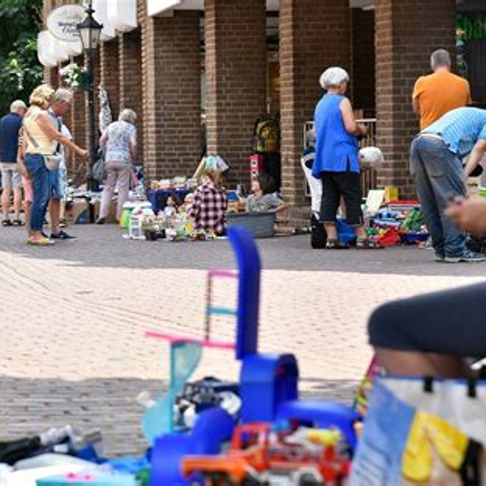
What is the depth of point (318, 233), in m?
21.094
